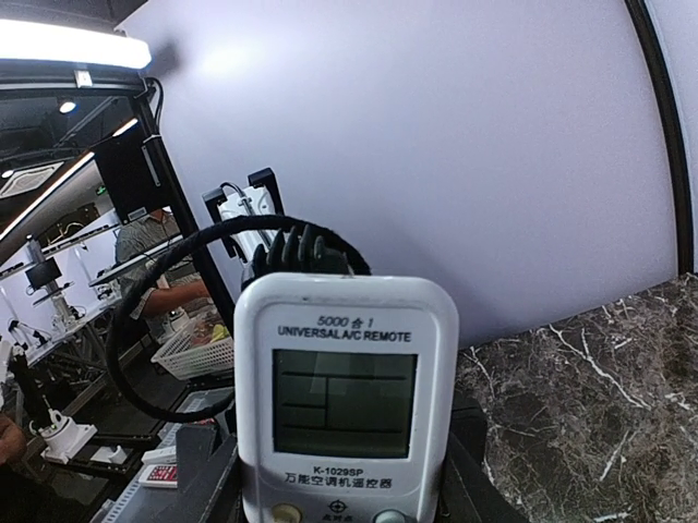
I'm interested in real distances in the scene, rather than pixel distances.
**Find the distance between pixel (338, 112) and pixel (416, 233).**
25.9 centimetres.

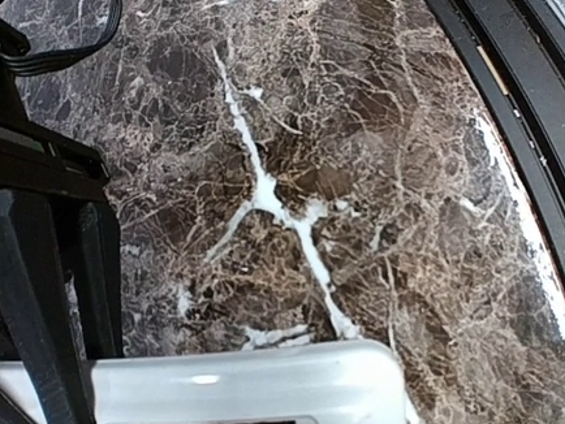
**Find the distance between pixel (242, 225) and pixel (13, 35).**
13.3 centimetres.

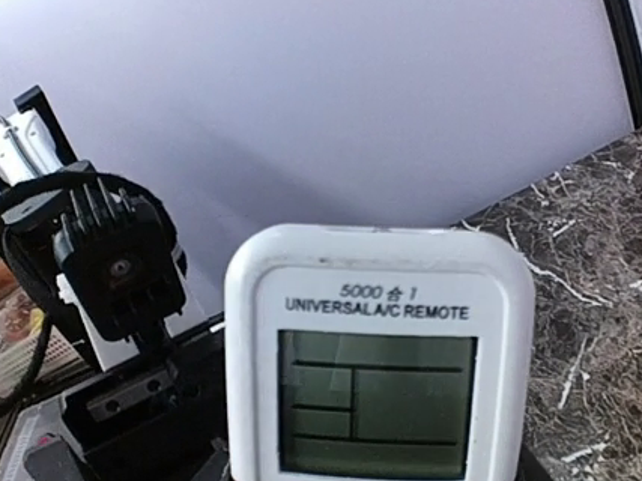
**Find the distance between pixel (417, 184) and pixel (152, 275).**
61.4 centimetres.

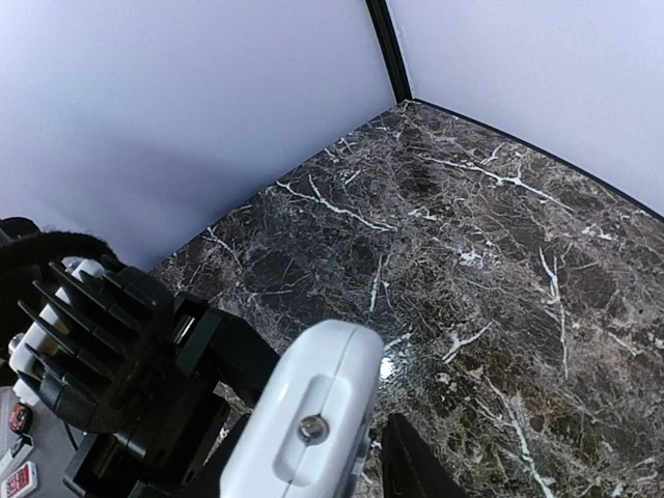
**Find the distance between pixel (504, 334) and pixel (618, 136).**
33.6 centimetres.

